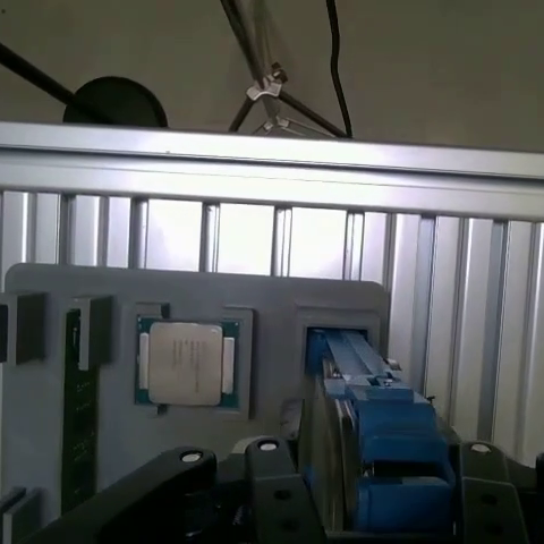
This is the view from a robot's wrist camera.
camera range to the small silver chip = 0.228 metres
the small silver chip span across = 0.038 metres
